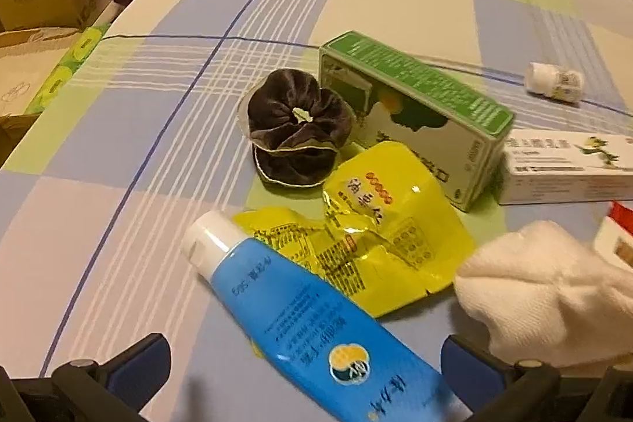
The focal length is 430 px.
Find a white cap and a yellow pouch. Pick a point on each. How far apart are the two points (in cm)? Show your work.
White cap: at (209, 240), depth: about 18.6 cm
Yellow pouch: at (391, 242), depth: about 19.0 cm
Gap in the image plane: about 8.0 cm
Depth gap = 19.0 - 18.6 = 0.4 cm
Total distance = sqrt(gap in the image plane^2 + depth gap^2) = sqrt(8.0^2 + 0.4^2) = 8.0 cm
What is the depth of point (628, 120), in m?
0.29
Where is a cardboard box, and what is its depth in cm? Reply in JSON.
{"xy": [545, 166], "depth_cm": 22.2}
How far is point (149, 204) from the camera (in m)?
0.24
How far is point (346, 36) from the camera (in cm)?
24.0
